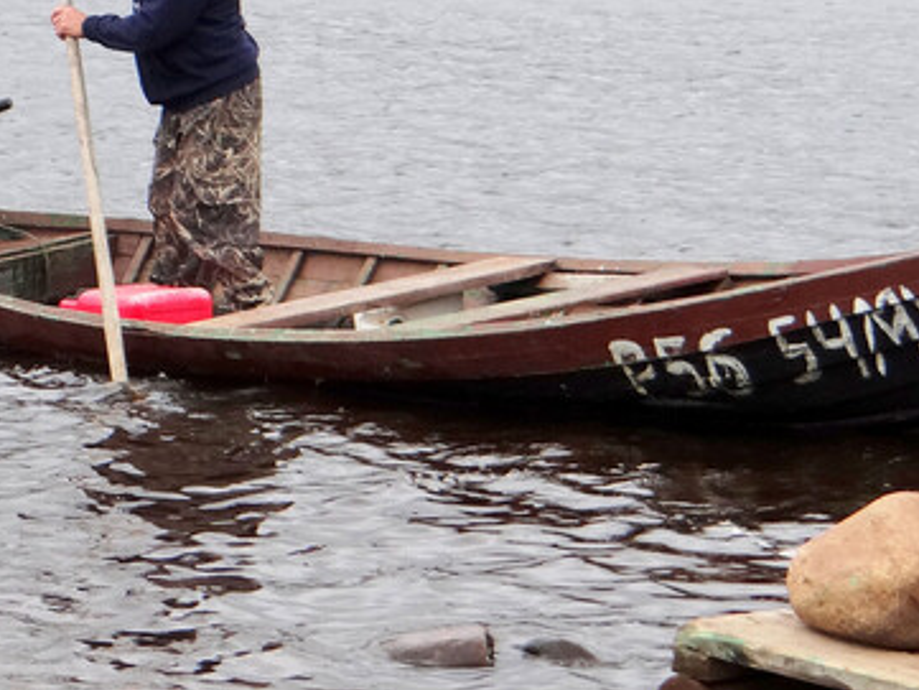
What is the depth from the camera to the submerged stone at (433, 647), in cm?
1003.9
